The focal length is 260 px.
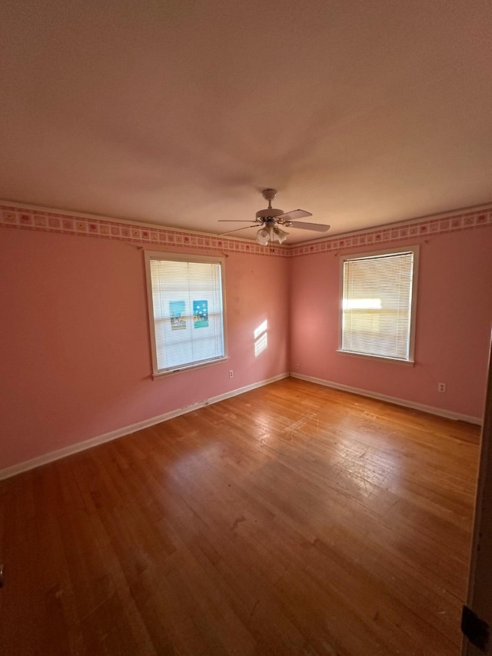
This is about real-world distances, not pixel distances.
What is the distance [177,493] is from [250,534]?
0.71 metres

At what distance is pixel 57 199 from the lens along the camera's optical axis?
2.35m

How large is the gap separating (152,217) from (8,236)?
52.0 inches

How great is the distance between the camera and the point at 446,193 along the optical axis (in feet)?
8.07

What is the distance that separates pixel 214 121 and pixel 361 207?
6.61ft

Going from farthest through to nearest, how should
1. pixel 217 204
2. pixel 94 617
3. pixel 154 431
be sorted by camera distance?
pixel 154 431 > pixel 217 204 > pixel 94 617

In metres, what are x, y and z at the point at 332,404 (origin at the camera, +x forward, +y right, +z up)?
(3.76, 1.25, -1.10)

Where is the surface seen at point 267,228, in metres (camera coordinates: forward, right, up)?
(2.30, 0.19, 0.88)

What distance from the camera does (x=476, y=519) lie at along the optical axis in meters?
0.52

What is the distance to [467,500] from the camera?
1973 mm

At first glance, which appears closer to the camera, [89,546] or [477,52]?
[477,52]

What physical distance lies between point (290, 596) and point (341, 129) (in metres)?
2.56

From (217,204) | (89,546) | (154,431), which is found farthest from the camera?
(154,431)

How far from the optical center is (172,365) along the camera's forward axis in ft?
11.5

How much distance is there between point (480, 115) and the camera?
4.44 ft

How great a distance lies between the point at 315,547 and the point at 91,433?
97.7 inches

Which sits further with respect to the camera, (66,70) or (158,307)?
(158,307)

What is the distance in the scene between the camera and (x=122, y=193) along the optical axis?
2.28 metres

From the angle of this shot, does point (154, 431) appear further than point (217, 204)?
Yes

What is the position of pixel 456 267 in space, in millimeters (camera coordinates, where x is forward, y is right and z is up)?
(3023, 2447, 707)

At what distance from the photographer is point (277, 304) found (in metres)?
4.74

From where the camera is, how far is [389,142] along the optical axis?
1582 mm

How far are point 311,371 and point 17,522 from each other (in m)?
4.08
